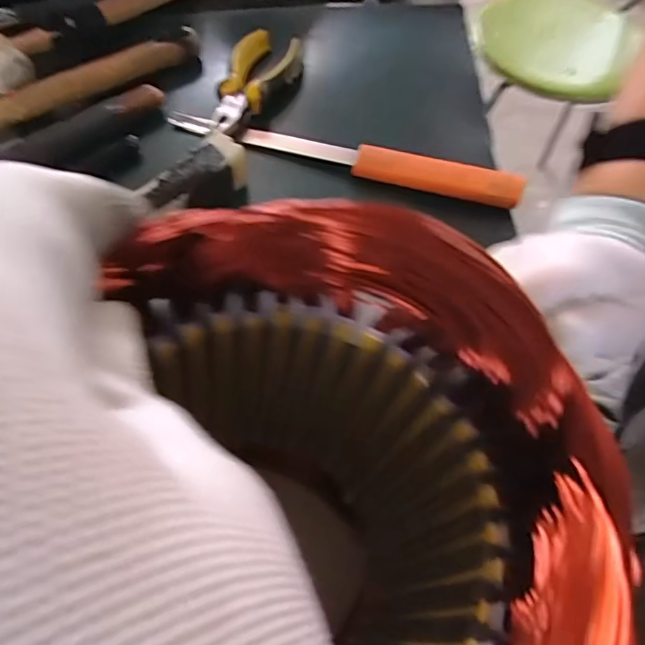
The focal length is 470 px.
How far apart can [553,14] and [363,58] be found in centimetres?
86.7

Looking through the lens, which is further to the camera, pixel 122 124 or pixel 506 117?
pixel 506 117

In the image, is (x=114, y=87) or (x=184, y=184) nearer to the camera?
(x=184, y=184)

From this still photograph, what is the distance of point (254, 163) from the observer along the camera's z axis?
14.48 inches

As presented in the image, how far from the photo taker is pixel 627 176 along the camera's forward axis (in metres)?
0.268

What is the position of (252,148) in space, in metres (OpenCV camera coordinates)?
(-0.056, -0.132, 0.371)

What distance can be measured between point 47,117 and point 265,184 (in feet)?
0.605

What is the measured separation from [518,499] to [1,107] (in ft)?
1.415

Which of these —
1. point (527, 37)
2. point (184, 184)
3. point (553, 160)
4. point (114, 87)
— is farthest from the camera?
point (553, 160)

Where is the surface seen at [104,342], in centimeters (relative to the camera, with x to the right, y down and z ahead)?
(-4.3, 0.4, 8.8)

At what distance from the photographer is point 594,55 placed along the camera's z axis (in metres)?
1.050

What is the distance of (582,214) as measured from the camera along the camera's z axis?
0.269 meters

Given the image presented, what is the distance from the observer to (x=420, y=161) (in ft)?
1.168

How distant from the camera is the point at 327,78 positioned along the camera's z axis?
424 mm

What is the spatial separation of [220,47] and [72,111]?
151 mm

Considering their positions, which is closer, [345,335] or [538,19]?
[345,335]

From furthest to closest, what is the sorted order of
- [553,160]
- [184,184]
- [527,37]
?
1. [553,160]
2. [527,37]
3. [184,184]

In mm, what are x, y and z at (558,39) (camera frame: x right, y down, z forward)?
(464, -559, 1045)

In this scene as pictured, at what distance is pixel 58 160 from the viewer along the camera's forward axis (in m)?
0.349

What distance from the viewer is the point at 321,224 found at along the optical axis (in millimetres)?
118

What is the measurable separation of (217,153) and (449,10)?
0.285m

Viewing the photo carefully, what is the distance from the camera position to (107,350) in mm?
87

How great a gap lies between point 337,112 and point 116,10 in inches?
9.06
